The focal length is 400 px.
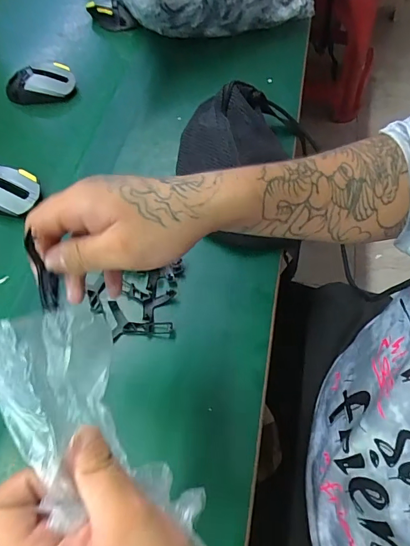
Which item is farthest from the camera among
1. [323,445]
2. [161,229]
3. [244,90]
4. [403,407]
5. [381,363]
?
[244,90]

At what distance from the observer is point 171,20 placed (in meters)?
0.62

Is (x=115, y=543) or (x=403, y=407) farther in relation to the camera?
(x=403, y=407)

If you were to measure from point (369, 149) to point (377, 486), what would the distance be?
0.902 feet

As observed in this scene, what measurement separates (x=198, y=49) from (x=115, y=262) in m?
0.61

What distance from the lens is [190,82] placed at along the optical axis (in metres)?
0.81

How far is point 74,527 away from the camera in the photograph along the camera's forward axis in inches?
7.96

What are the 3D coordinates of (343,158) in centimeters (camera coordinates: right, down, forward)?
(11.8, -9.7, 34.4)

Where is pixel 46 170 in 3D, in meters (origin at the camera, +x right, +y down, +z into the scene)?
(-0.227, -0.146, 0.572)

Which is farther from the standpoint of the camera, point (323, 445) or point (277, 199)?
point (323, 445)

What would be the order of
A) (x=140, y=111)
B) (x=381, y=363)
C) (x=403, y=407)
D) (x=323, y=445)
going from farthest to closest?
(x=140, y=111) > (x=323, y=445) > (x=381, y=363) > (x=403, y=407)

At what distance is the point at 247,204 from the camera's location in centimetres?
29.1

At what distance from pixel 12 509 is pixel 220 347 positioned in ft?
0.90

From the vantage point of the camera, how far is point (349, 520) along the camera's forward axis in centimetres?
33.7

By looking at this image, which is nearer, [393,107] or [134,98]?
[134,98]

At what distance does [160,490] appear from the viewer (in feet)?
0.79

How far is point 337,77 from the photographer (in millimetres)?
1448

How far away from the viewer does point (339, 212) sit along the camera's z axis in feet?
1.12

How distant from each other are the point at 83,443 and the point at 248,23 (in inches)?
27.86

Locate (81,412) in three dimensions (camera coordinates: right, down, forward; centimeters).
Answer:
(-7.6, 8.6, 24.6)

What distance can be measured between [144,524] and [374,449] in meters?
0.20

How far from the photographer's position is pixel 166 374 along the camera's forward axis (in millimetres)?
427

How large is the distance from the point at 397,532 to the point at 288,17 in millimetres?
757
